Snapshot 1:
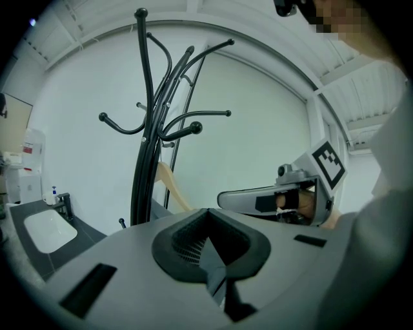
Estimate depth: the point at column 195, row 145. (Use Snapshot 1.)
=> 0.672 m
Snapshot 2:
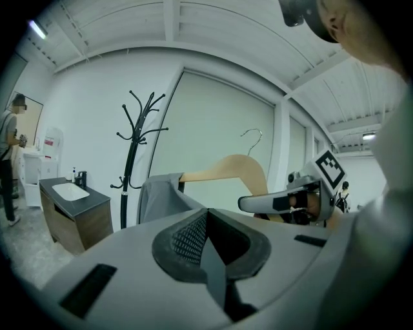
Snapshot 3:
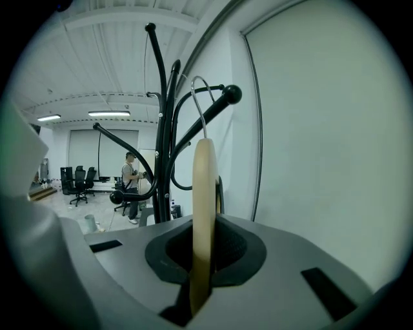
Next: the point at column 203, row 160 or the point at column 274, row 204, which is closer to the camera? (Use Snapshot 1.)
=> The point at column 274, row 204
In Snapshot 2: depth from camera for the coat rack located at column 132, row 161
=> 0.575 m
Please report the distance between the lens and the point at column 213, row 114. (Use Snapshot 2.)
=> 1.127 m
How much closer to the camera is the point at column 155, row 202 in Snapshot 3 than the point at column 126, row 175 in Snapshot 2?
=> 0.331 m
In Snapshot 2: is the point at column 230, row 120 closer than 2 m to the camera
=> Yes
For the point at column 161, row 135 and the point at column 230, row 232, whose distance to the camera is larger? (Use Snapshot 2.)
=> The point at column 161, row 135
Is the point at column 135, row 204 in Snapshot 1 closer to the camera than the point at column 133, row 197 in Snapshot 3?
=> No
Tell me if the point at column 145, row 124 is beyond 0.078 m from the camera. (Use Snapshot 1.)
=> Yes
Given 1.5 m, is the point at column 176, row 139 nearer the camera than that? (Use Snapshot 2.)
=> Yes
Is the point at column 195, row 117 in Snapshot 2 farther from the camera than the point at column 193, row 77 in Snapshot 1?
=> Yes
